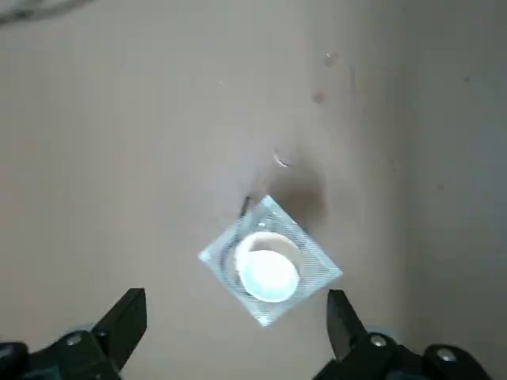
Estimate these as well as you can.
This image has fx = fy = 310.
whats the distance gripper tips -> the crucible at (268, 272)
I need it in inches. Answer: 8.0 in
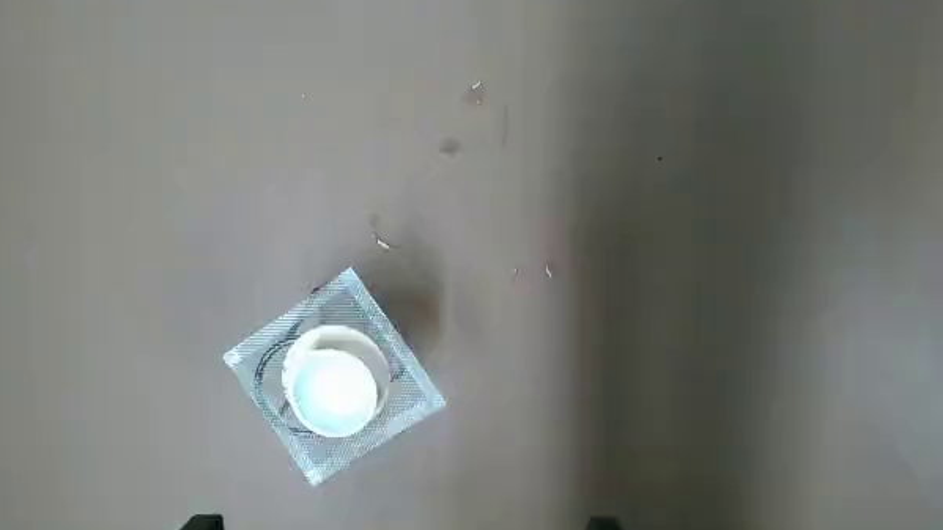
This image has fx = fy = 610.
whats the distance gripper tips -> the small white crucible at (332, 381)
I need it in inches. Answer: 11.9 in
